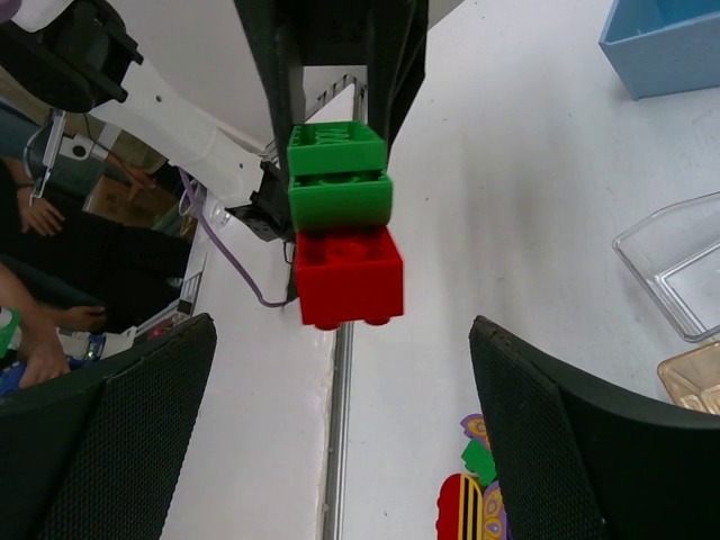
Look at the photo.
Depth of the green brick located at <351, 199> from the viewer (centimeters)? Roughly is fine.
13 centimeters
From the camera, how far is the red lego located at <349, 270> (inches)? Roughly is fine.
5 inches
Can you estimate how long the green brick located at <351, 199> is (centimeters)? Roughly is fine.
3 centimeters
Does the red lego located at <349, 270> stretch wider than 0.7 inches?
Yes
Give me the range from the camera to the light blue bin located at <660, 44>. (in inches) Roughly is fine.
12 inches
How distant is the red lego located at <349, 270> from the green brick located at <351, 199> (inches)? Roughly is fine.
1 inch
